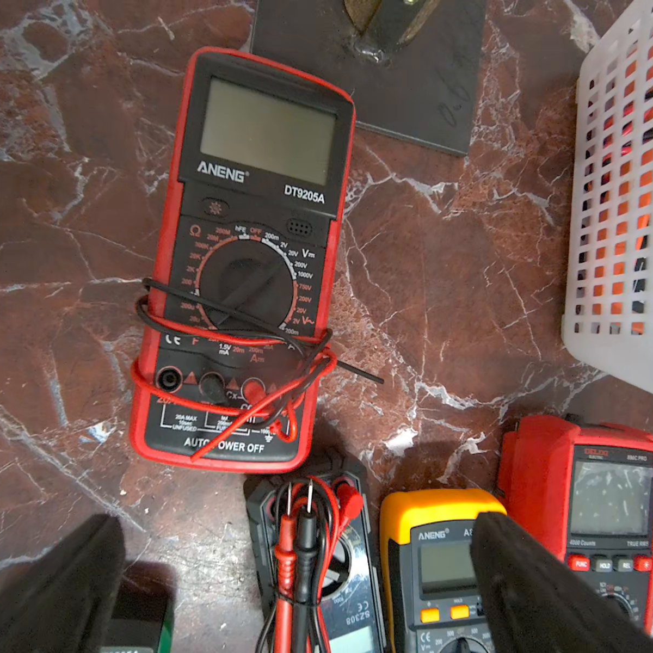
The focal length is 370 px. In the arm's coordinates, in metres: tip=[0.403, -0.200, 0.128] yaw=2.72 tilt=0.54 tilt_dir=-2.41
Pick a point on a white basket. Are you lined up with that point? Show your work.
White basket: at (652, 264)
Where the gripper would land: (256, 442)
Offset right in the picture ≈ 0.192 m
Offset up in the picture ≈ 0.080 m
Picture right, in the arm's axes = (cos(yaw), sin(yaw)) = (cos(2.72), sin(2.72)) = (-0.912, 0.409)
Picture up, in the arm's axes = (-sin(yaw), cos(yaw)) = (-0.409, -0.912)
Move = offset right · picture right + offset up · picture up = 0.192 · (-0.912, 0.409) + 0.080 · (-0.409, -0.912) = (-0.208, 0.006) m
Target = tip + move = (0.403, -0.200) + (-0.208, 0.006) = (0.195, -0.194) m
Distance to move = √((-0.208)² + 0.006²) = 0.208 m
Lined up (within 0.02 m)? 0.208 ≥ 0.02, so no
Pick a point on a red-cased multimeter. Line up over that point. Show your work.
Red-cased multimeter: at (583, 479)
Where the gripper would land: (256, 442)
Offset right in the picture ≈ 0.179 m
Offset up in the picture ≈ -0.028 m
Picture right, in the arm's axes = (cos(yaw), sin(yaw)) = (cos(2.72), sin(2.72)) = (-0.912, 0.409)
Picture up, in the arm's axes = (-sin(yaw), cos(yaw)) = (-0.409, -0.912)
Move = offset right · picture right + offset up · picture up = 0.179 · (-0.912, 0.409) + (-0.028) · (-0.409, -0.912) = (-0.152, 0.099) m
Target = tip + move = (0.403, -0.200) + (-0.152, 0.099) = (0.251, -0.101) m
Distance to move = √((-0.152)² + 0.099²) = 0.181 m
Lined up already (within 0.02 m)? 0.181 ≥ 0.02, so no
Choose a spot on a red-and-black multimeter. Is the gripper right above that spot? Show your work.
Red-and-black multimeter: at (267, 123)
Where the gripper would land: (256, 442)
Offset right in the picture ≈ 0.005 m
Offset up in the picture ≈ 0.143 m
Picture right, in the arm's axes = (cos(yaw), sin(yaw)) = (cos(2.72), sin(2.72)) = (-0.912, 0.409)
Picture up, in the arm's axes = (-sin(yaw), cos(yaw)) = (-0.409, -0.912)
Move = offset right · picture right + offset up · picture up = 0.005 · (-0.912, 0.409) + 0.143 · (-0.409, -0.912) = (-0.063, -0.128) m
Target = tip + move = (0.403, -0.200) + (-0.063, -0.128) = (0.340, -0.328) m
Distance to move = √((-0.063)² + (-0.128)²) = 0.143 m
Lined up (within 0.02 m)? 0.143 ≥ 0.02, so no
